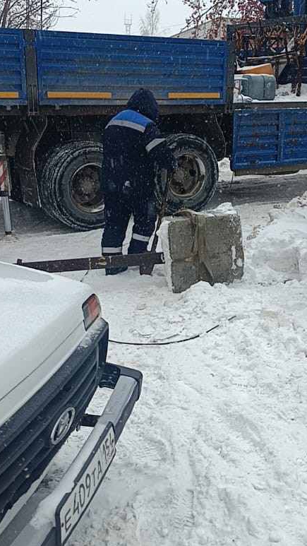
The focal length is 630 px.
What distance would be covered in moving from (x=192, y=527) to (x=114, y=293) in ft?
9.74

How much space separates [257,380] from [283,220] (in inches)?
125

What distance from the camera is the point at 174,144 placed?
7.69m

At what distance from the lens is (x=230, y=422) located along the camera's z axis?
10.4 feet

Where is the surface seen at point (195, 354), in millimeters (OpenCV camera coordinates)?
(264, 517, 3982)

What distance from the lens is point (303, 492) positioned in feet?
8.39

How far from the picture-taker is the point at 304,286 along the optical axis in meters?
4.90

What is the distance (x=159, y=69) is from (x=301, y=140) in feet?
7.75

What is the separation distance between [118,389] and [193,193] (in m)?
5.75

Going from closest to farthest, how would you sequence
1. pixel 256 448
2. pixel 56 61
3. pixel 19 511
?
pixel 19 511
pixel 256 448
pixel 56 61

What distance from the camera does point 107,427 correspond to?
7.43ft

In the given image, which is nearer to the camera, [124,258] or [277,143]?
[124,258]

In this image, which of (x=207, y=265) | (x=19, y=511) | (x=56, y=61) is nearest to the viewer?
(x=19, y=511)

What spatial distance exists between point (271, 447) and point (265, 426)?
187 millimetres

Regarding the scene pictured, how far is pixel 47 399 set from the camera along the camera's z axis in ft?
6.28

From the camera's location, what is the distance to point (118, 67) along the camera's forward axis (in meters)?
7.14

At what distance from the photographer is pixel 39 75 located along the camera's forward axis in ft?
22.1

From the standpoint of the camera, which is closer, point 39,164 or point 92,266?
point 92,266

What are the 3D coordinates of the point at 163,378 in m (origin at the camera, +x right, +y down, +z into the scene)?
(0.06, 0.62, 3.74)

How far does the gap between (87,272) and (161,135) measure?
4.68 feet

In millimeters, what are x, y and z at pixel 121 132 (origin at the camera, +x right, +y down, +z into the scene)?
(-274, -1220, 5505)

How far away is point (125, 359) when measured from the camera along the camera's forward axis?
4.05m

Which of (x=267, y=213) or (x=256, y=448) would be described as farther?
(x=267, y=213)
